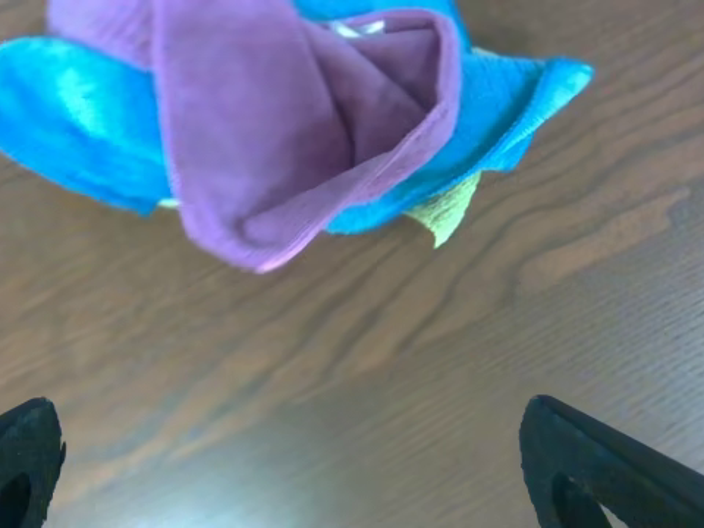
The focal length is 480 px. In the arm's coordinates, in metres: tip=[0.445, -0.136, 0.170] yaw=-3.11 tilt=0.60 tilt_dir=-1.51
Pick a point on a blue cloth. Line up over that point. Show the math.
Blue cloth: pixel (52, 132)
Going straight down, the gripper lands at: (290, 377)
Error right in the image ≈ -0.125 m
Error up in the image ≈ 0.127 m
Image right, in the arm's axes = (cos(yaw), sin(yaw)) = (cos(-3.11), sin(-3.11)) = (-1.000, -0.032)
Image up, in the arm's axes = (-sin(yaw), cos(yaw)) = (0.032, -1.000)
Move = error right * image right + error up * image up = -0.125 * (-1.000, -0.032) + 0.127 * (0.032, -1.000) = (0.129, -0.123) m
New position = tip + move = (0.445, -0.136) + (0.129, -0.123) = (0.574, -0.259) m
Distance to move = sqrt(0.129^2 + (-0.123)^2) = 0.178 m
Lined up before the move (within 0.02 m)? 0.178 >= 0.02, so no
